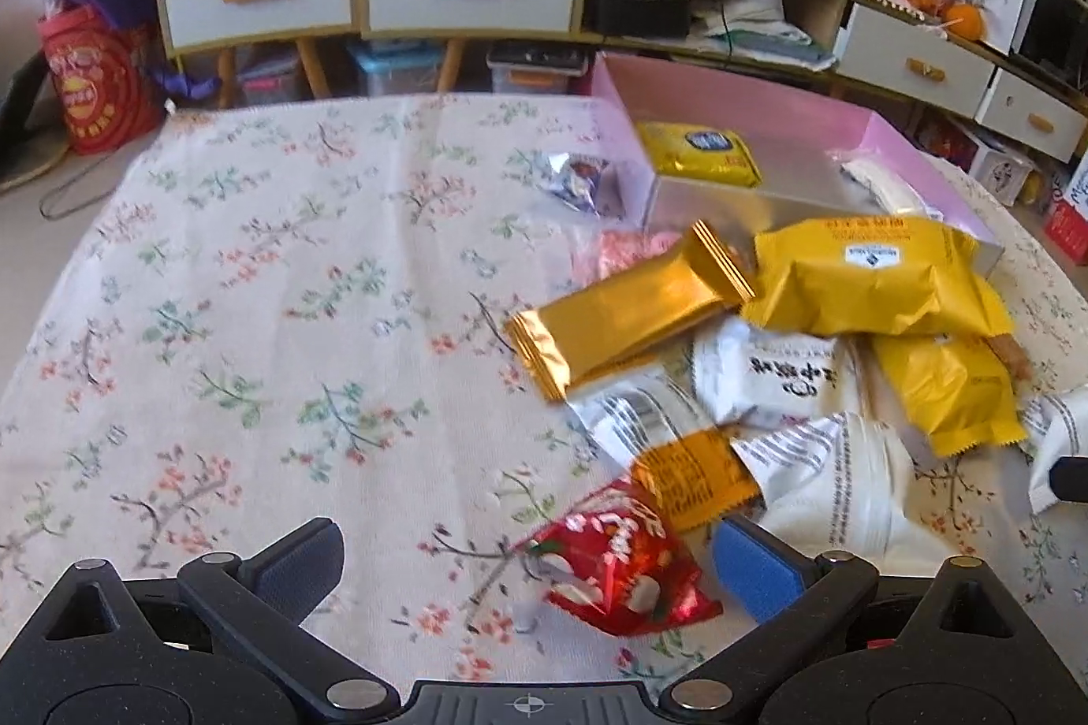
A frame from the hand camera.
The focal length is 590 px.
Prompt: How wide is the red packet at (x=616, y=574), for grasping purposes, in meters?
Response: About 0.038 m across.

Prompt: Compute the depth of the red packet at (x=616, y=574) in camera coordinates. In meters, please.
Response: That's 0.153 m.

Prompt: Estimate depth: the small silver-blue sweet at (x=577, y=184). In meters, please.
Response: 0.310 m, roughly.

